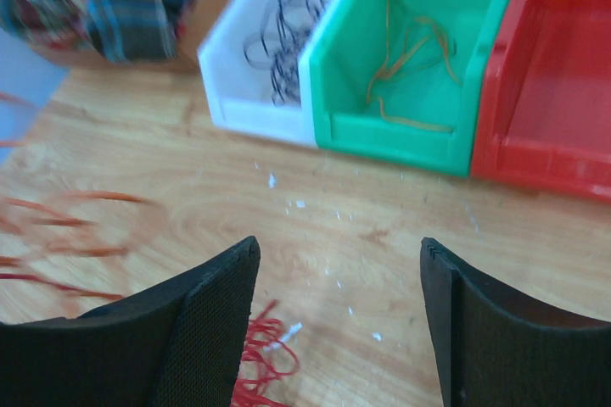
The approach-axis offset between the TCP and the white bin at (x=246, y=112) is 185 mm.
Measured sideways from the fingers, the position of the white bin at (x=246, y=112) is 90 mm to the left.
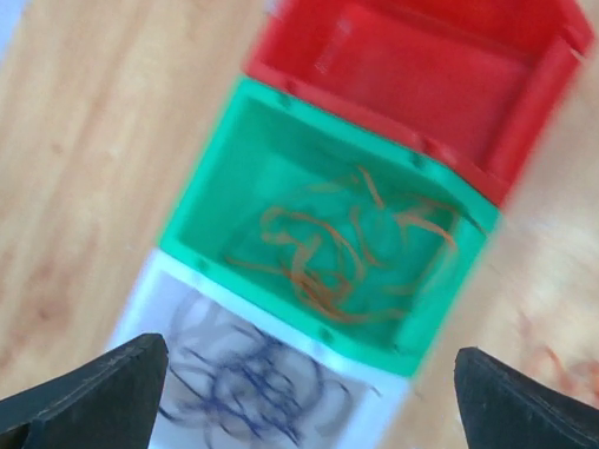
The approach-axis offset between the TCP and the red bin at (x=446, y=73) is 267 mm.
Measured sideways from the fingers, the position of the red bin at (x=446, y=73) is 92 mm to the right.
